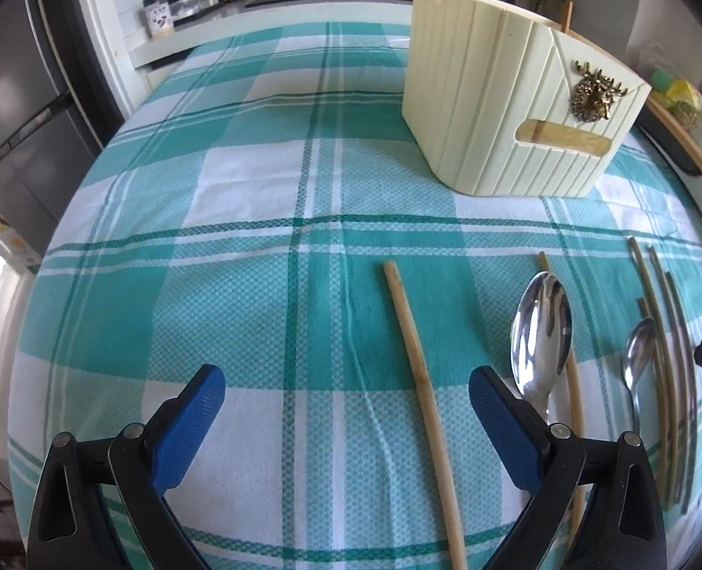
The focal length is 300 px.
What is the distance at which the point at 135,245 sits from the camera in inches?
6.47

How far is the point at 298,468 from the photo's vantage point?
10.9cm

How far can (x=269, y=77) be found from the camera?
0.279 m

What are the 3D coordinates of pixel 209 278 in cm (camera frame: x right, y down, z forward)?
(-7.9, -0.4, 15.2)

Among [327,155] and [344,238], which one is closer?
[344,238]

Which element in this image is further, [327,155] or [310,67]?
[310,67]

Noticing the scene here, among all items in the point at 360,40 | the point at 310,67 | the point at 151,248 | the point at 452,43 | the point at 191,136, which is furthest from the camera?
the point at 360,40

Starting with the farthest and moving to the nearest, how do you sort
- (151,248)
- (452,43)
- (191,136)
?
(191,136) → (151,248) → (452,43)

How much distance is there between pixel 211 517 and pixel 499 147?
24.6 centimetres

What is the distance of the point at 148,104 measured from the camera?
0.924 feet

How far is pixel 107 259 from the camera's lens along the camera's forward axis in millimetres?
159

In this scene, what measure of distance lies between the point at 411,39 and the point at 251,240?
0.190 m

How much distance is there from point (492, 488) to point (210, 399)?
0.129 m

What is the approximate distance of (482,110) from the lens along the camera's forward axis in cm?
12.8

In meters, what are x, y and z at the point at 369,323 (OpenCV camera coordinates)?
(0.009, 0.018, 0.142)

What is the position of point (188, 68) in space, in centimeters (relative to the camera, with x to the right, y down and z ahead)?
(-26.4, -35.6, 33.4)

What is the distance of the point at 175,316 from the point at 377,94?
0.866 feet

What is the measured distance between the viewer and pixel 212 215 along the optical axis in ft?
0.571

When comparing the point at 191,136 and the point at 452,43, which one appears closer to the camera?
the point at 452,43

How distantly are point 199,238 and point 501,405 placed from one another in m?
0.179

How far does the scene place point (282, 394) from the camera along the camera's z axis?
125 mm

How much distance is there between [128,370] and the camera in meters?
0.125

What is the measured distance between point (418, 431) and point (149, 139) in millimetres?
343
